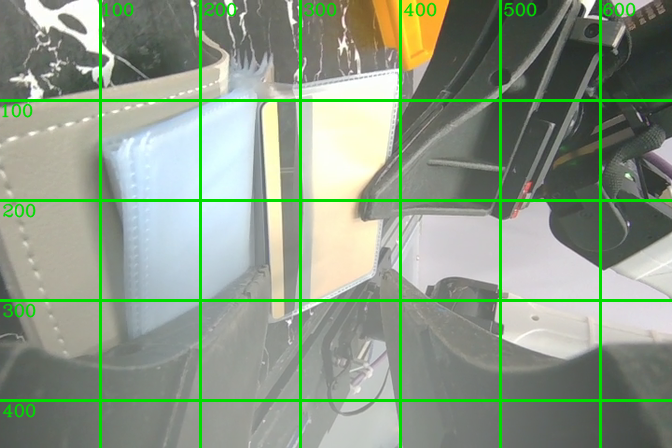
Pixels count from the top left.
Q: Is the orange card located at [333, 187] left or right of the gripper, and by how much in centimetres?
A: right by 0.4 cm
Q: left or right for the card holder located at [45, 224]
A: left
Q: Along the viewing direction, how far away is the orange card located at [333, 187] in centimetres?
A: 14.5 cm
